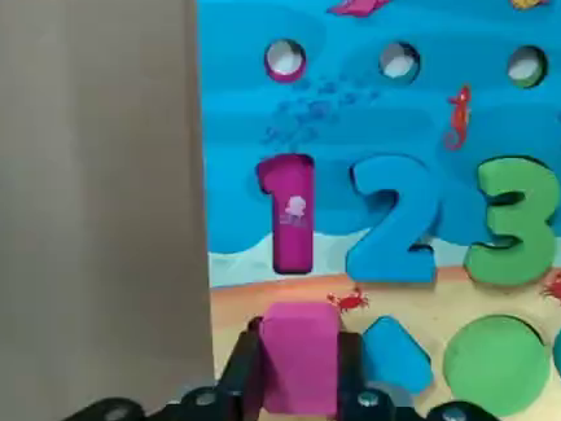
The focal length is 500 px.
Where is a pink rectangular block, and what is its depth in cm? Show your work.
Position in the image: (298, 332)
Edge pixels: (297, 414), (301, 302)
Apparent size = √((301 − 297)² + (414 − 302)²) = 112 px
Actual size ≈ 3.4 cm
Distance = focal length × actual size ÷ apparent size = 500 × 3.4 ÷ 112 = 15.2 cm
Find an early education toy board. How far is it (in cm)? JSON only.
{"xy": [472, 84], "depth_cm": 15.6}
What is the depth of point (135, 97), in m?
0.156
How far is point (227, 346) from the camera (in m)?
0.173
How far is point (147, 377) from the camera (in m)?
0.178
